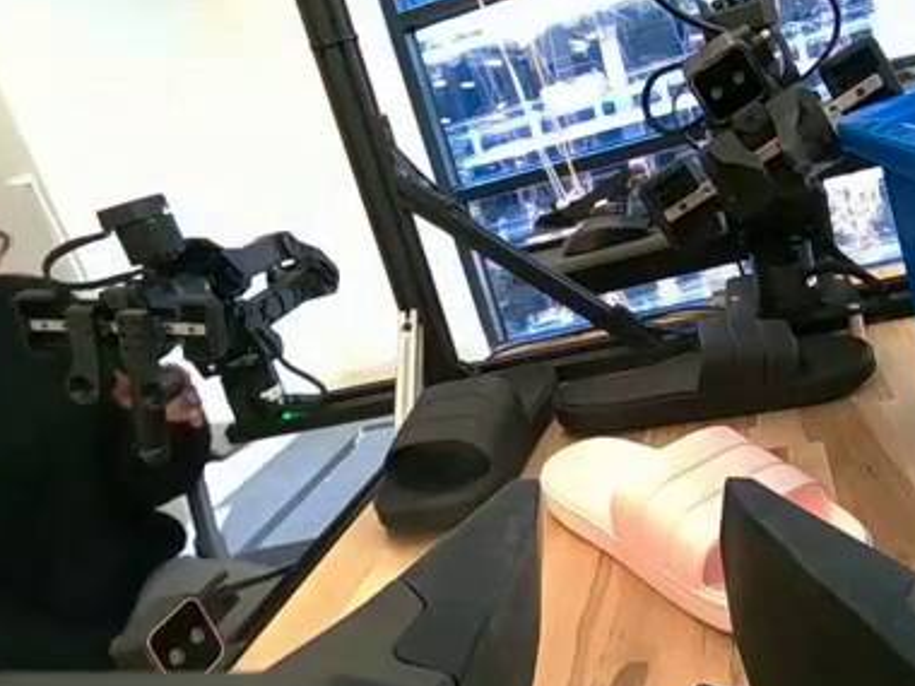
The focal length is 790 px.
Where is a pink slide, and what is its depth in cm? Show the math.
Position in the image: (634, 494)
Endpoints: (651, 583), (751, 442)
Apparent size = √((751 - 651)² + (583 - 442)²) = 173 px
Actual size ≈ 9.7 cm
Depth = focal length × actual size / apparent size = 790 × 9.7 / 173 = 44.3 cm
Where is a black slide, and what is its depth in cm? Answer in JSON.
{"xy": [480, 420], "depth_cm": 61.1}
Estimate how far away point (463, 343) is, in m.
0.90
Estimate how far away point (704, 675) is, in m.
0.36
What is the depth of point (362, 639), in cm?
6.3
